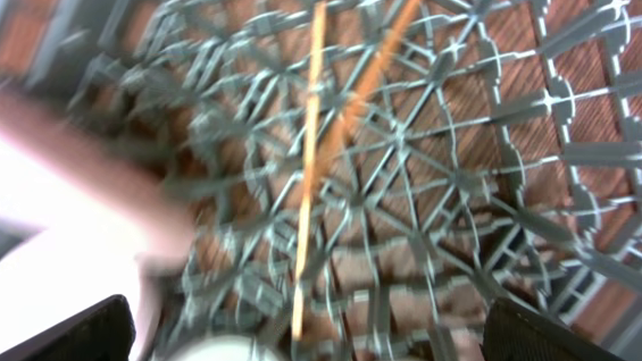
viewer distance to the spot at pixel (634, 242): 255 mm
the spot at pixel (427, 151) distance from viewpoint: 273 mm
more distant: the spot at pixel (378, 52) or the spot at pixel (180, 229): The spot at pixel (378, 52)
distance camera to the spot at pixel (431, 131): 272 mm
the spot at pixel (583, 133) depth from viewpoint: 258 mm
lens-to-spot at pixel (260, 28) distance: 284 mm
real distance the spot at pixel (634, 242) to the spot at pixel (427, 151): 149 mm
